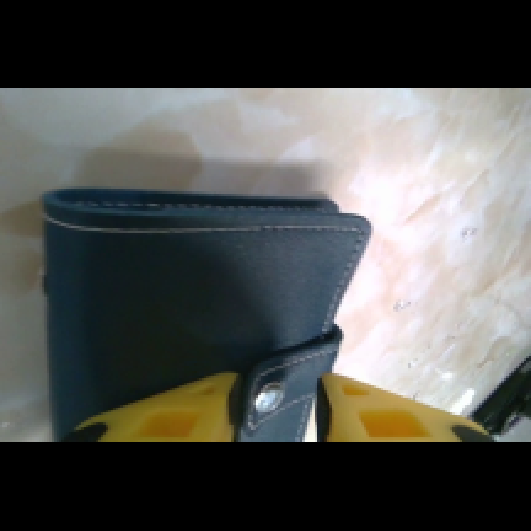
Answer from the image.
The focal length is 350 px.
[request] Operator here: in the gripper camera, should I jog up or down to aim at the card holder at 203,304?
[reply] up
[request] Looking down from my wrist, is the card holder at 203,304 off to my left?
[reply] yep
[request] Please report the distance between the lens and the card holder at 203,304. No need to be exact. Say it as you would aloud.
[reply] seventy-three millimetres
